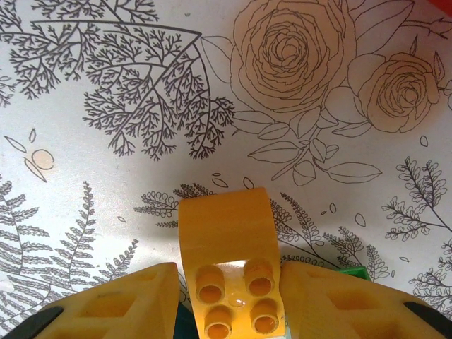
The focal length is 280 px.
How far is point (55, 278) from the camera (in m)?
0.109
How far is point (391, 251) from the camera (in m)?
0.114
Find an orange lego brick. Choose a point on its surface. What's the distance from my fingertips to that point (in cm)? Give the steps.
Where the fingertips would meet: pixel (231, 274), depth ≈ 9.3 cm
Orange lego brick: pixel (230, 254), depth ≈ 9.0 cm
Forward = object depth - fingertip depth = 9.0 - 9.3 = -0.3 cm
Right of the fingertips ≈ 0.0 cm
Down from the fingertips ≈ -0.8 cm
Distance = √(forward² + right² + down²) = √((-0.3)² + 0.0² + (-0.8)²) = 0.9 cm
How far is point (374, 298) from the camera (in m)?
0.065
